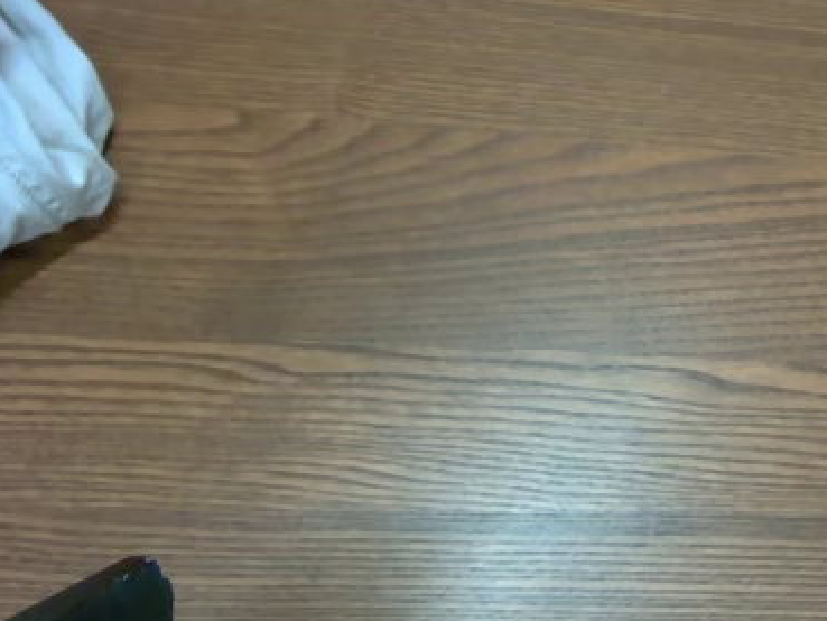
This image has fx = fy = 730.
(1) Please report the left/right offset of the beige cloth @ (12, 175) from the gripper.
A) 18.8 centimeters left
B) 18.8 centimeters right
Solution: A)
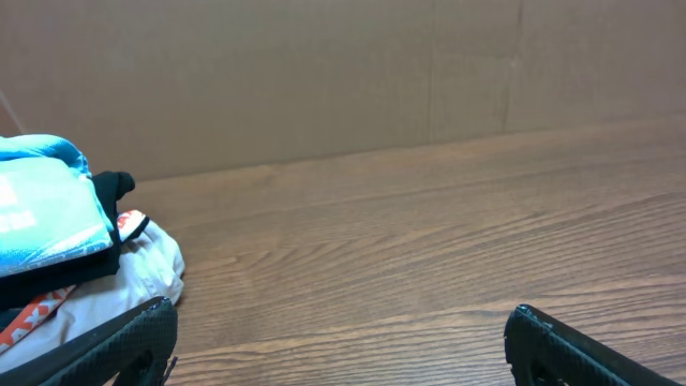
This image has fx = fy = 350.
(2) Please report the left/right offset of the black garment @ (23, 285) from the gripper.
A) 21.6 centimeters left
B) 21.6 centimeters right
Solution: A)
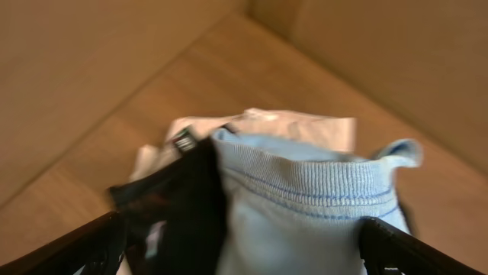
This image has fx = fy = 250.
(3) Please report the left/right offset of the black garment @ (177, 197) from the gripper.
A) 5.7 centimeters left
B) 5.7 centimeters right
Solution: A)
